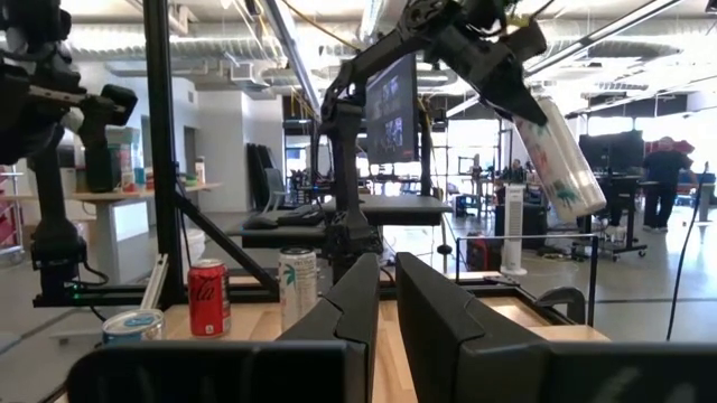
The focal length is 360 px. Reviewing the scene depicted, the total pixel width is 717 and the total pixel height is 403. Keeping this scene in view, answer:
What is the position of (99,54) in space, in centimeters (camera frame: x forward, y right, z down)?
(422.0, -300.3, -175.4)

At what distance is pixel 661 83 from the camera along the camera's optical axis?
5061 millimetres

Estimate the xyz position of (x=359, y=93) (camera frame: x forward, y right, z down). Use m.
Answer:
(0.736, 0.008, -0.223)

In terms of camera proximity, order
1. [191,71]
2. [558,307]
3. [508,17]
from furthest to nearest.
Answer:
[191,71] → [558,307] → [508,17]

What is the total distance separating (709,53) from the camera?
454.3 centimetres

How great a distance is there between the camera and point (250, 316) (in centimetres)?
67.9

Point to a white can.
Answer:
[557,157]

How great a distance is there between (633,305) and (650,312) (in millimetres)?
155

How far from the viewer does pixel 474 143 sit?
202.53 inches

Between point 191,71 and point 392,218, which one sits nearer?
point 392,218

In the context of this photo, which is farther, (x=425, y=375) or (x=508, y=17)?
(x=508, y=17)

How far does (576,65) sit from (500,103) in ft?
18.851

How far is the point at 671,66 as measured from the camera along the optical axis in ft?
16.311

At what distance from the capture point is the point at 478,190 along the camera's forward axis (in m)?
4.978

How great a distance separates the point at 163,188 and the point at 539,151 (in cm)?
66.1

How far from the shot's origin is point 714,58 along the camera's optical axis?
469.3 cm

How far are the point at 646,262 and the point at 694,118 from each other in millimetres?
2499

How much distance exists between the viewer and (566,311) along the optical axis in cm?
68.6
